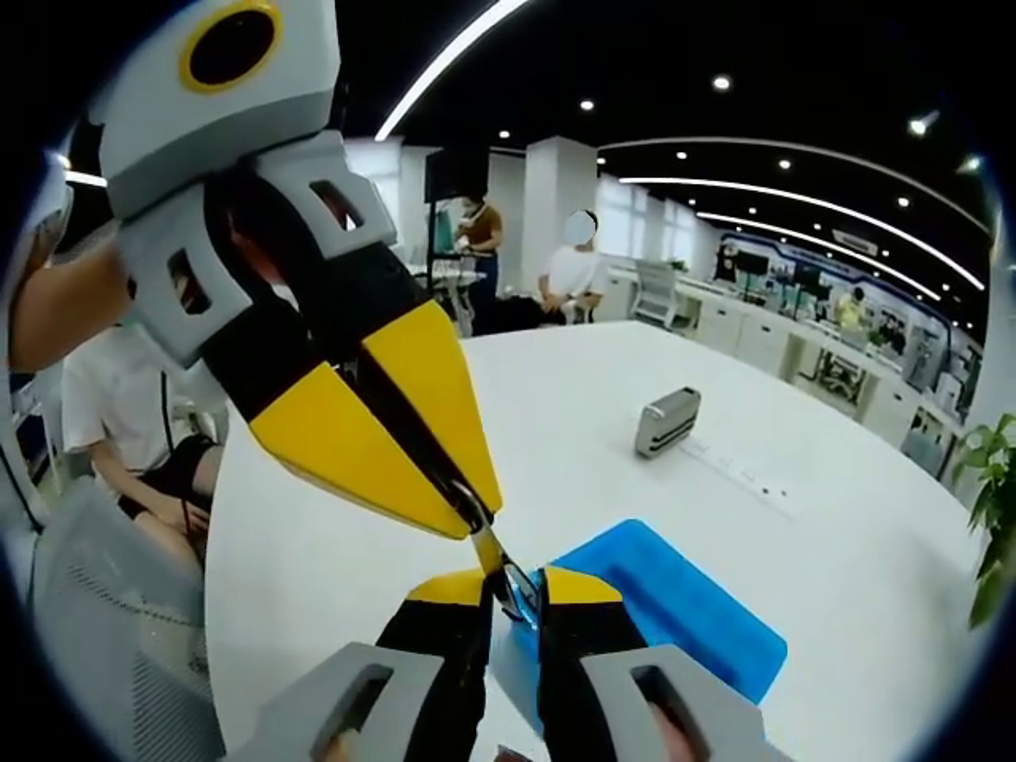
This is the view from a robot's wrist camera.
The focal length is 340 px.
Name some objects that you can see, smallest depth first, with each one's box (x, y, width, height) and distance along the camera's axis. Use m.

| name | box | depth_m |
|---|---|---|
| blue plastic tray | [514, 519, 273, 186] | 0.203 |
| black monitor | [425, 148, 64, 55] | 1.499 |
| white cabinet | [735, 314, 56, 62] | 1.832 |
| white cabinet | [694, 302, 49, 54] | 2.099 |
| white office chair | [630, 262, 49, 68] | 2.451 |
| white cabinet | [594, 275, 41, 47] | 2.851 |
| black monitor | [735, 252, 35, 24] | 3.457 |

